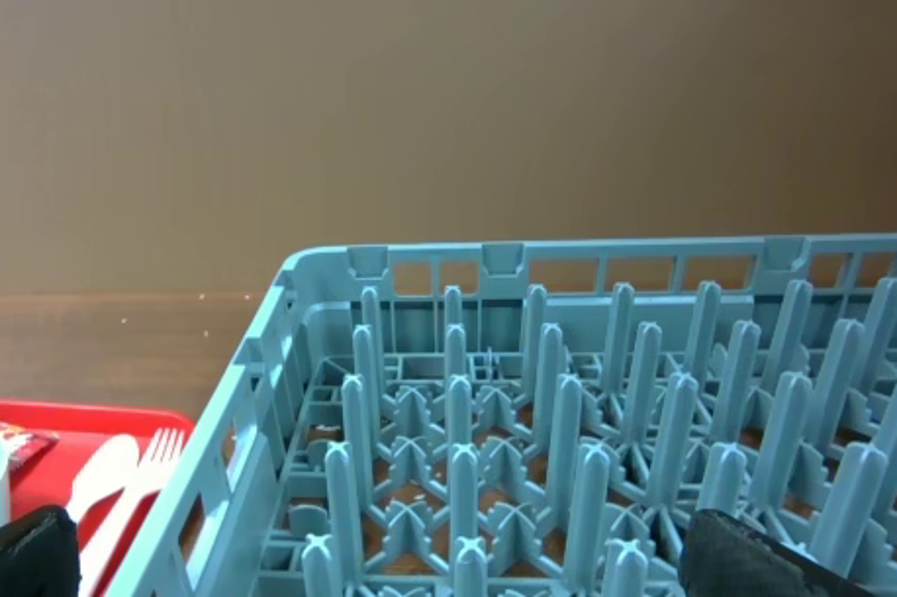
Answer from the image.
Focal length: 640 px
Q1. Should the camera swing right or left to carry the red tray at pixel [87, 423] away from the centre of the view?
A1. right

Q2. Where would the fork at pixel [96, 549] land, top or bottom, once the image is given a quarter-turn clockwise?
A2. top

